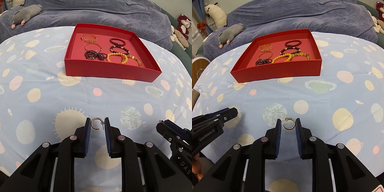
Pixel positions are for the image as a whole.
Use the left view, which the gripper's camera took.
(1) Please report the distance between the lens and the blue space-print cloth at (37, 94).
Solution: 168 millimetres
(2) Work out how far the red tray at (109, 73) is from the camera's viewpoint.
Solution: 202 millimetres
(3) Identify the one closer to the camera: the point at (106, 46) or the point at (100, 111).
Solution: the point at (100, 111)
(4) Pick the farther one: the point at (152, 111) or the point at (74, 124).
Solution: the point at (152, 111)
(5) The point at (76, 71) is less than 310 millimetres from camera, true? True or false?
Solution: true
